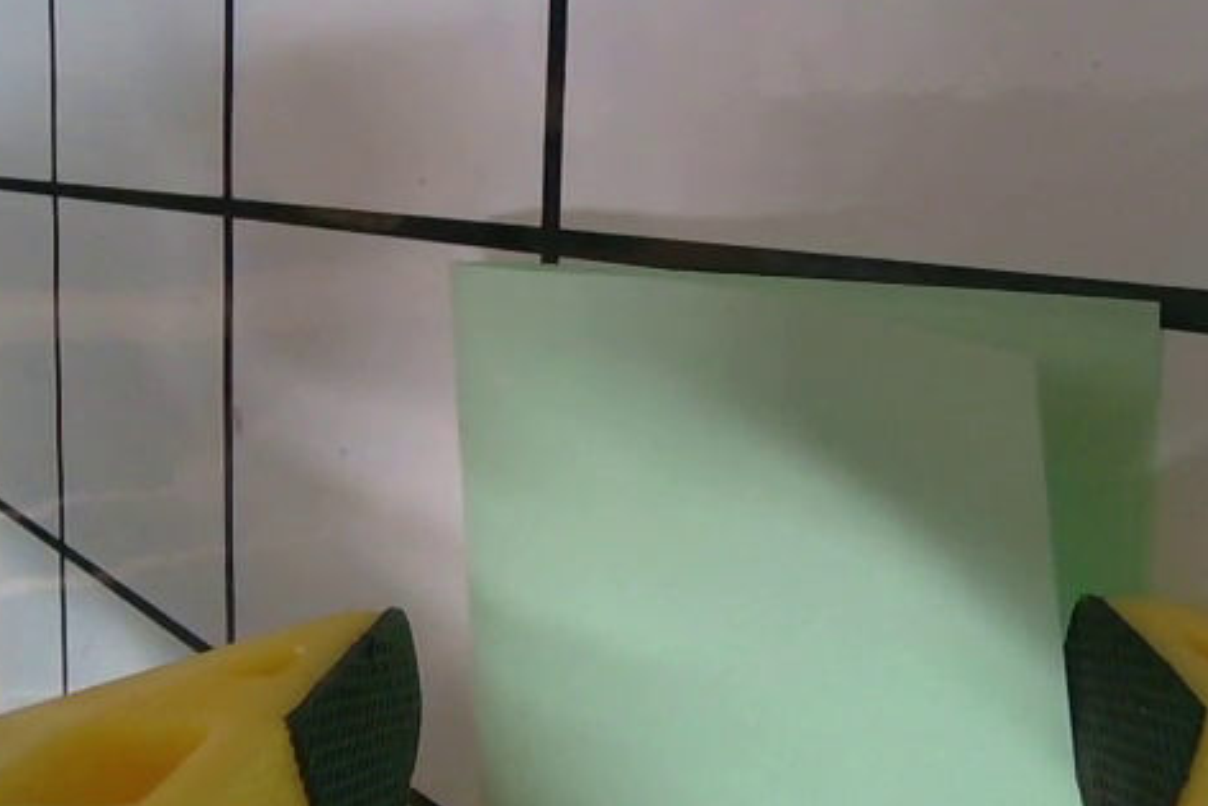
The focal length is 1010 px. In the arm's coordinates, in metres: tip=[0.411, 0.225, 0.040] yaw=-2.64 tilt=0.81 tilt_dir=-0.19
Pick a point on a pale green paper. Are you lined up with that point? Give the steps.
Pale green paper: at (766, 646)
Spot straight below the gripper: (889, 592)
Error right in the image: about -0.018 m
Error up in the image: about -0.010 m
Image right, in the arm's axes = (cos(yaw), sin(yaw)) = (cos(-2.64), sin(-2.64)) = (-0.877, -0.481)
Image up, in the arm's axes = (-sin(yaw), cos(yaw)) = (0.481, -0.877)
Move = error right * image right + error up * image up = -0.018 * (-0.877, -0.481) + (-0.010) * (0.481, -0.877) = (0.011, 0.017) m
New position = tip + move = (0.411, 0.225) + (0.011, 0.017) = (0.422, 0.242) m
Length of the move = sqrt(0.011^2 + 0.017^2) = 0.02025 m
Lined up (within 0.02 m)? 0.02025 >= 0.02, so no
